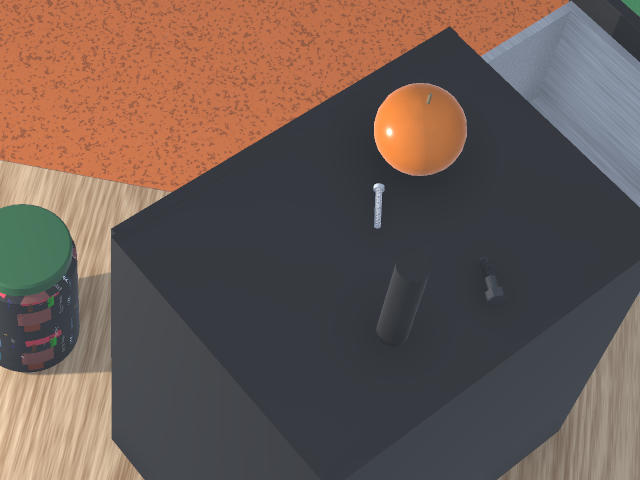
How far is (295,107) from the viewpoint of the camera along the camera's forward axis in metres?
2.457

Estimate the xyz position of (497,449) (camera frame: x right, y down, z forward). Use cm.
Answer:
(14.4, 17.0, 121.2)

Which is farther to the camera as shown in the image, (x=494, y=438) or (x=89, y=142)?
(x=89, y=142)

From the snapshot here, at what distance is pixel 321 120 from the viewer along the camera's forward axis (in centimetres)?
109.4

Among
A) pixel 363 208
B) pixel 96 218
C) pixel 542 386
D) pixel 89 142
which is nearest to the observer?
pixel 363 208

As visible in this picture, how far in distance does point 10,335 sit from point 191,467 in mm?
216

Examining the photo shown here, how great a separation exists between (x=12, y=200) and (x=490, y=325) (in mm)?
574

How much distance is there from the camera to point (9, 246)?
1.213m

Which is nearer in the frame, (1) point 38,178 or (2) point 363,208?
(2) point 363,208

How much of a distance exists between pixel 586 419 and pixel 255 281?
0.466 metres

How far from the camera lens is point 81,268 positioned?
1379 millimetres

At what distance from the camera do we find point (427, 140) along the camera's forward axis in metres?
1.030

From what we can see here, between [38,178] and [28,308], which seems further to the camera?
[38,178]

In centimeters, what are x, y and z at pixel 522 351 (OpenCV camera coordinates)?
(13.8, 7.6, 101.8)

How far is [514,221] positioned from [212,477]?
29.6 centimetres

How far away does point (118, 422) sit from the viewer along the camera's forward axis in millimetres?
1246

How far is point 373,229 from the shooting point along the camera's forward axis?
1047 millimetres

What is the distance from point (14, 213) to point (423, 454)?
41.3cm

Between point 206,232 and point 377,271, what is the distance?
4.77 inches

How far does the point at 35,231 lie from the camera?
1.224 metres

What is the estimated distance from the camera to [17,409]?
1.295m

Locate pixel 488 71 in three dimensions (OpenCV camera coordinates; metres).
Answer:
(0.129, -0.129, 1.138)

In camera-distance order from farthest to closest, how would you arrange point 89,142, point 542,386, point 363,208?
point 89,142, point 542,386, point 363,208
